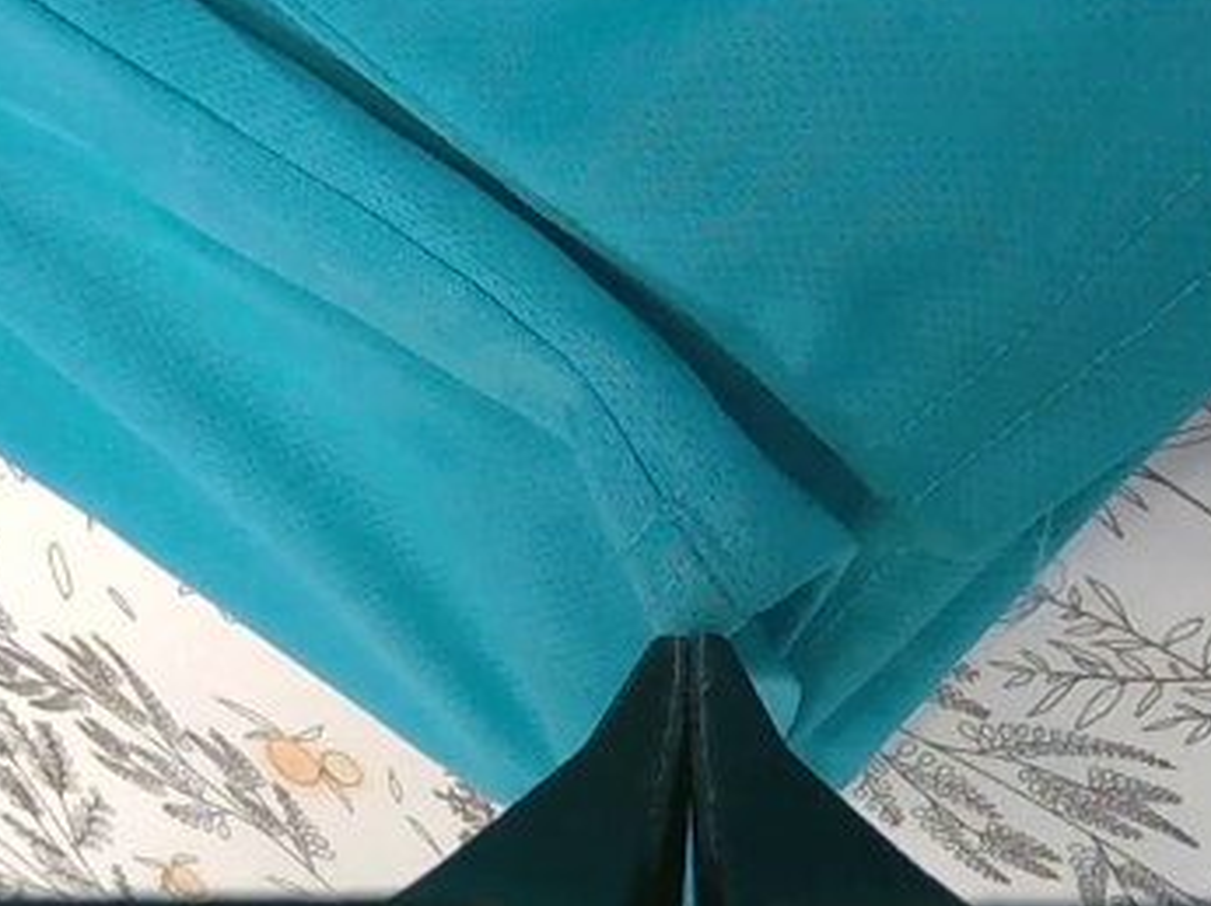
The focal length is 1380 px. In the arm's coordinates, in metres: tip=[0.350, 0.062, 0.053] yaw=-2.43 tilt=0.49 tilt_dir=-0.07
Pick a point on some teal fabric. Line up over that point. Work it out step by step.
Teal fabric: at (565, 148)
Spot straight below the gripper: (743, 577)
Offset right in the picture ≈ -0.027 m
Offset up in the picture ≈ 0.045 m
Picture right, in the arm's axes = (cos(yaw), sin(yaw)) = (cos(-2.43), sin(-2.43)) = (-0.757, -0.653)
Picture up, in the arm's axes = (-sin(yaw), cos(yaw)) = (0.653, -0.757)
Move = offset right × picture right + offset up × picture up = -0.027 × (-0.757, -0.653) + 0.045 × (0.653, -0.757) = (0.050, -0.016) m
New position = tip + move = (0.350, 0.062) + (0.050, -0.016) = (0.400, 0.046) m
Length of the move = √(0.050² + (-0.016)²) = 0.052 m
Lined up already (within 0.02 m)? 0.052 ≥ 0.02, so no
